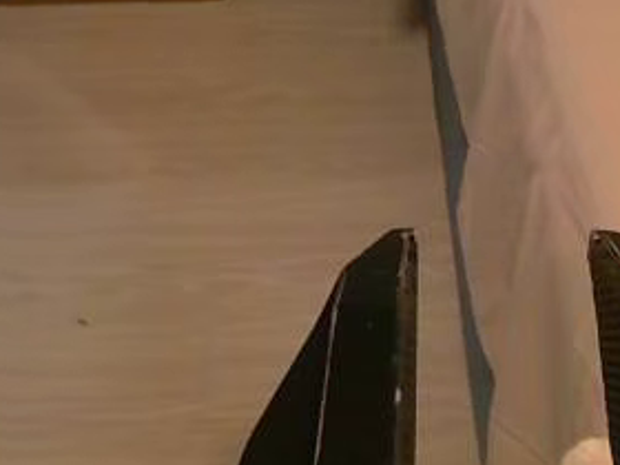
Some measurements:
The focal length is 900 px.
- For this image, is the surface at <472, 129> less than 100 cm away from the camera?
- Yes.
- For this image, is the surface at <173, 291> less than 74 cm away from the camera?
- No.
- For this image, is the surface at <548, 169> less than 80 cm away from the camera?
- Yes.
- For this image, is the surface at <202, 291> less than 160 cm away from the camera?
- Yes.
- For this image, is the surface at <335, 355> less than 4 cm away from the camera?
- No.
